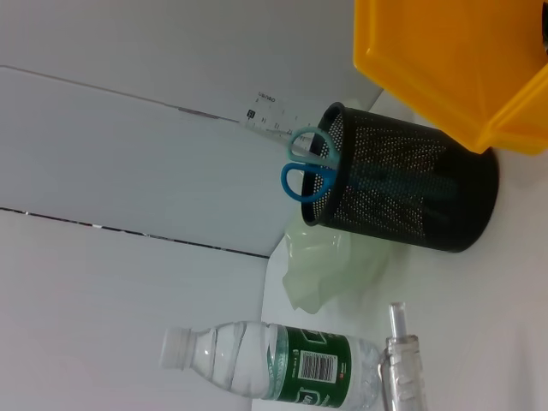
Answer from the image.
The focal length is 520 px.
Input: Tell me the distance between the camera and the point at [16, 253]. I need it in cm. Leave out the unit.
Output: 88.2
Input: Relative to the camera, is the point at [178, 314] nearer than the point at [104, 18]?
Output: no
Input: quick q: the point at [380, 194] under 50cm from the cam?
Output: yes
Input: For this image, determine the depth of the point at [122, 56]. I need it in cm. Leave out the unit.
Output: 55.3
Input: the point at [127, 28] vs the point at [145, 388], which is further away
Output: point at [145, 388]
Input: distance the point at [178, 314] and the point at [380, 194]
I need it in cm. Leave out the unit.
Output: 67.3
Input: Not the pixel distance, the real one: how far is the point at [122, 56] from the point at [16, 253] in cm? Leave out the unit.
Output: 49.1
